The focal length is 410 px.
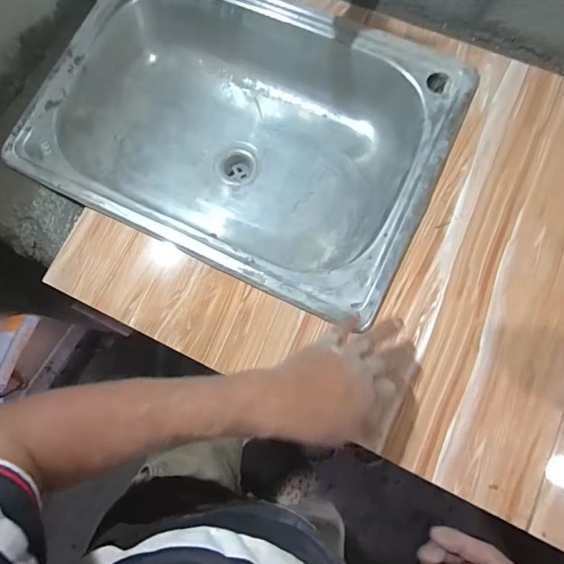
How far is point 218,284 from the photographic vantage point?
0.504m

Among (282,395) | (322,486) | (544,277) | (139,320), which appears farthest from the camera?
(322,486)

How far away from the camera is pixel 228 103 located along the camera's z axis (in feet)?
2.293

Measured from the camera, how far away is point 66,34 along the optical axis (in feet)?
1.905

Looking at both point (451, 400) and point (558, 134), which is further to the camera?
point (558, 134)

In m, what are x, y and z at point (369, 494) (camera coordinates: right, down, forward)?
(0.264, 0.679, 1.389)

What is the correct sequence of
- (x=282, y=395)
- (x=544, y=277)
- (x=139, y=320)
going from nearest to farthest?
(x=282, y=395)
(x=139, y=320)
(x=544, y=277)

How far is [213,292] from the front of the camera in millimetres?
501

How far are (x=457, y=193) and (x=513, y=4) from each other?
9.81 inches

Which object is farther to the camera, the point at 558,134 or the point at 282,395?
the point at 558,134

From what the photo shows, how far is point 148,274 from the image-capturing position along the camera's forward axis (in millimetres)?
502

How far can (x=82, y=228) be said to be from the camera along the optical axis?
0.507m

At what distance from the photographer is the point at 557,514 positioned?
0.487 m

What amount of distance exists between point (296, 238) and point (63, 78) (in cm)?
41.6

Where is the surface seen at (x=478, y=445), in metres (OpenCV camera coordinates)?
(0.211, 0.180, 0.496)

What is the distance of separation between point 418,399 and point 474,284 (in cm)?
15.4

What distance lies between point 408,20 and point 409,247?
13.67 inches

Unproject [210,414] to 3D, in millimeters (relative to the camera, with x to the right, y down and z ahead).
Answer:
(-62, 107, 332)

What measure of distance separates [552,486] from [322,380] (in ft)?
1.021

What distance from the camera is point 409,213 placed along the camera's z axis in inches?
20.83

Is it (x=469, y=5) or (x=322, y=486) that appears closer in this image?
(x=469, y=5)

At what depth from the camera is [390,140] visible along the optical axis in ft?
2.146

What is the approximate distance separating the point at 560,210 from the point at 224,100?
0.517 meters
